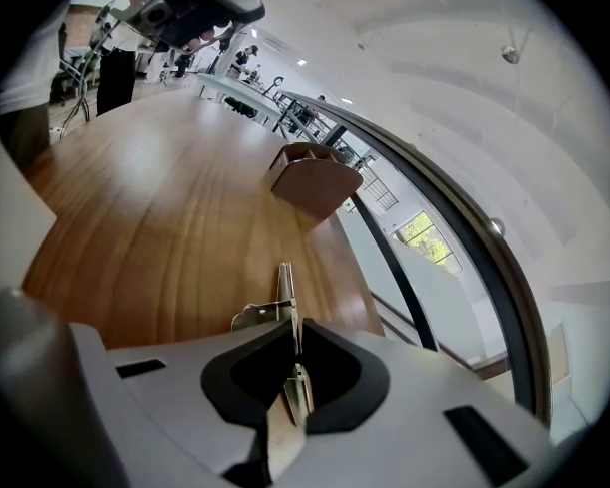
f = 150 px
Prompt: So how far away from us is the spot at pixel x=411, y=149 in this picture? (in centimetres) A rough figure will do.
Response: roughly 34 centimetres

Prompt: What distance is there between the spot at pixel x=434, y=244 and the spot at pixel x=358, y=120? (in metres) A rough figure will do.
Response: roughly 7.34 metres

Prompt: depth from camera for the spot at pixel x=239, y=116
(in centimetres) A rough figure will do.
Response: roughly 46 centimetres

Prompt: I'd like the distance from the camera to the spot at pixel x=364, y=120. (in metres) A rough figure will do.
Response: roughly 0.50 metres

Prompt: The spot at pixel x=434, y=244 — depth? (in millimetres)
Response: roughly 5455 millimetres

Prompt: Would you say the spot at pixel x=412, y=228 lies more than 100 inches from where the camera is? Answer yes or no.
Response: yes

